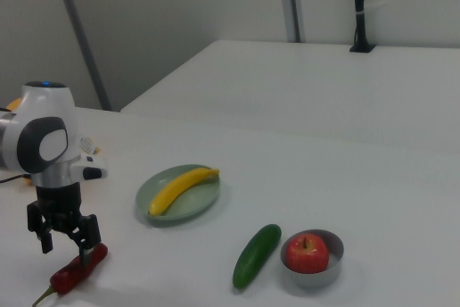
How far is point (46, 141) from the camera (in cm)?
86.0
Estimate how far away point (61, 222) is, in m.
1.002
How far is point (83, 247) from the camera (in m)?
1.014
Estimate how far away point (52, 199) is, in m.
0.970
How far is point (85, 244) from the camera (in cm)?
101.6
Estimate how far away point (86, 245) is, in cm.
100.9
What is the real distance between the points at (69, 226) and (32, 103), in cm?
25.4
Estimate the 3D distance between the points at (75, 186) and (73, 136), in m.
0.099
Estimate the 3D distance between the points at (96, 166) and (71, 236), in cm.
14.3
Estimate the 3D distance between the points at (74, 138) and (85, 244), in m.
0.205
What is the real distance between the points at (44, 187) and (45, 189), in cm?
0.9
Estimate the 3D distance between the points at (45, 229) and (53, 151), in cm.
22.6
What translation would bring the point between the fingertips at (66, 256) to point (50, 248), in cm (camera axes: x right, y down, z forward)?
-3.8, -1.3, 1.6
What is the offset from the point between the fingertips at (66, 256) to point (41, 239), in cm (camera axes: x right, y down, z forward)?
-4.6, -3.4, -0.6
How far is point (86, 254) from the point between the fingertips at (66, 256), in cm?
6.2
